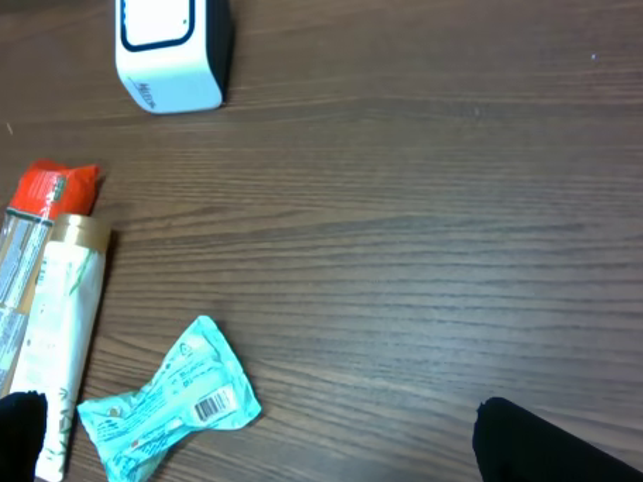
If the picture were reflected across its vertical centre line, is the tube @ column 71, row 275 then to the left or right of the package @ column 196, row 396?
Right.
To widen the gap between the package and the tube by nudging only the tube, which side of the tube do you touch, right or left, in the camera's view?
Right.
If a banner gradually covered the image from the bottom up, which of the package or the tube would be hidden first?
The package.
